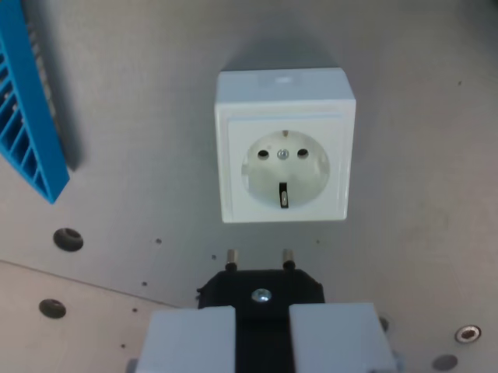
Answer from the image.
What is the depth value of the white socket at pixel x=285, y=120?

20.1 cm

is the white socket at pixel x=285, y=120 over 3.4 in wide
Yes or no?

no

